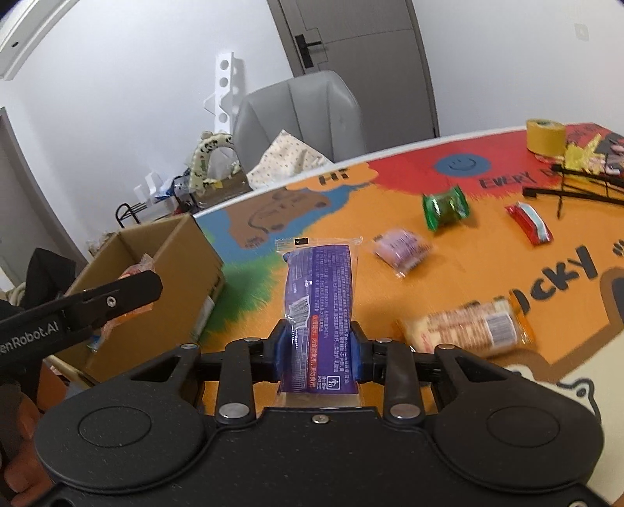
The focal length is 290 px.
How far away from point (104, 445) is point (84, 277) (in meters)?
0.353

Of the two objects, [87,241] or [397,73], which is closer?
[397,73]

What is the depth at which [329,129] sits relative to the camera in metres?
0.972

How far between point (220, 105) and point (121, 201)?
1.220 meters

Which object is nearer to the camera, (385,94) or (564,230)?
(564,230)

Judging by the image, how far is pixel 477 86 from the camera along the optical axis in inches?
42.77

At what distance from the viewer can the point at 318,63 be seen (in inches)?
60.53

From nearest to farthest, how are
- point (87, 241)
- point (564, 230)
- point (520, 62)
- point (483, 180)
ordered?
point (564, 230) < point (483, 180) < point (520, 62) < point (87, 241)

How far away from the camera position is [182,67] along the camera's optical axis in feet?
4.741

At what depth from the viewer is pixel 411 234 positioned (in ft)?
0.919

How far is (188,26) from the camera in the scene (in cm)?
127.3

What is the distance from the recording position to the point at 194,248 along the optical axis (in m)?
0.289

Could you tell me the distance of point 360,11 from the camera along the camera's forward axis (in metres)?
1.319

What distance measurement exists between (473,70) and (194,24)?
1655 mm

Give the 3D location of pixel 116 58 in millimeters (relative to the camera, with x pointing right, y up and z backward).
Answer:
(-1425, 1391, -1290)

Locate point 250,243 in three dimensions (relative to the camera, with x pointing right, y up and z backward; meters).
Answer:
(-0.100, 0.021, -0.409)

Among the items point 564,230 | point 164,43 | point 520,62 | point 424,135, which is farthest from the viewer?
point 424,135

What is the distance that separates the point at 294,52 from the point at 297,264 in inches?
72.42

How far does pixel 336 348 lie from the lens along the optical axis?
12.8 centimetres

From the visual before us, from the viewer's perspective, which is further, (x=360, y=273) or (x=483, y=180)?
(x=483, y=180)

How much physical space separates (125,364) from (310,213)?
0.312m

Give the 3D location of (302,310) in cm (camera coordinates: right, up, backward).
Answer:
(-0.9, -2.6, -14.5)

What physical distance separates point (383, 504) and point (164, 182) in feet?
7.456
